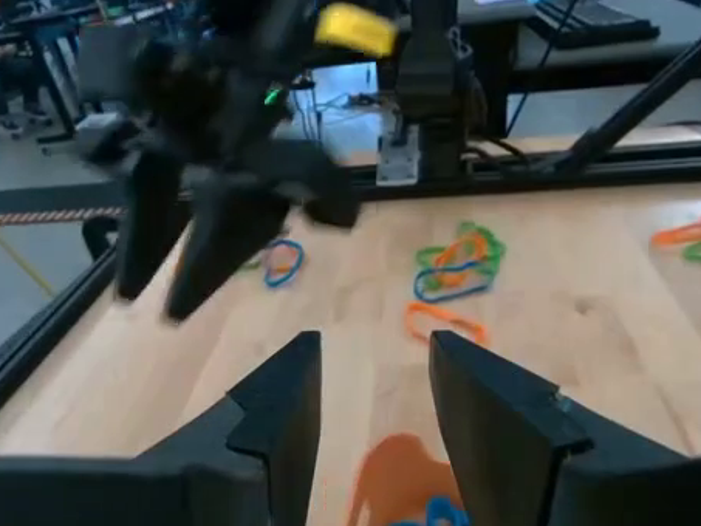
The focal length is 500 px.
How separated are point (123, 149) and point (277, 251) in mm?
272

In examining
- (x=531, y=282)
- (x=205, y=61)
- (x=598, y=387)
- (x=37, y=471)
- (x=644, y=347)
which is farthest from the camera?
(x=531, y=282)

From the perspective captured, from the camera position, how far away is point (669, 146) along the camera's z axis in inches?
23.84

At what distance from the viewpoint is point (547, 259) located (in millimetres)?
475

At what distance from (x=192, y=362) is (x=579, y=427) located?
1.264ft

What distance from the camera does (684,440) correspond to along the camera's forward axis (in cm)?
30.0

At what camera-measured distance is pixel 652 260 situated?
1.487 ft

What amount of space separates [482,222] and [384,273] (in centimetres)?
13.4

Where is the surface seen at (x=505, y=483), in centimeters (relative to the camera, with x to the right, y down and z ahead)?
(2.2, 3.2, 7.2)

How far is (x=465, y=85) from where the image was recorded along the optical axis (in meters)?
0.55

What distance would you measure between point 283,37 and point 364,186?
0.34 m

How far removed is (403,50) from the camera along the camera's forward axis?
1.745 ft

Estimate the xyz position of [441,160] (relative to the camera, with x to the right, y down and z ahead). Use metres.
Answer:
(0.106, -0.121, 0.597)

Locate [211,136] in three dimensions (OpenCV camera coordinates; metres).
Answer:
(-0.071, -0.064, 0.254)

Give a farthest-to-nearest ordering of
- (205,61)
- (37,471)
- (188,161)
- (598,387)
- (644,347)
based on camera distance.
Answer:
(644,347)
(598,387)
(188,161)
(205,61)
(37,471)

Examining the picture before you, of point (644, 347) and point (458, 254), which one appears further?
point (458, 254)

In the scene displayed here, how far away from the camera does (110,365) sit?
0.42 metres

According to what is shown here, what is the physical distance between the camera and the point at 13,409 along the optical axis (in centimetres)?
38.7

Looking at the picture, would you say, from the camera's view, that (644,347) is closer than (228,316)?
Yes

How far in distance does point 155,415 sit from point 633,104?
0.55 m

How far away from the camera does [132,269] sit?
0.28 metres

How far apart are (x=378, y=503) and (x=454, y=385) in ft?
0.62

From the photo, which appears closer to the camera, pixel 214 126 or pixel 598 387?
pixel 214 126
